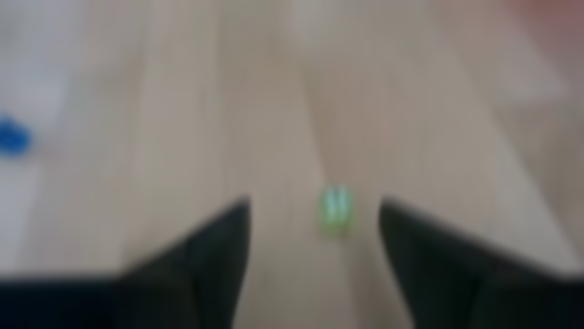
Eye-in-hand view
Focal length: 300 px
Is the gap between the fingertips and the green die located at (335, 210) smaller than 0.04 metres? Yes
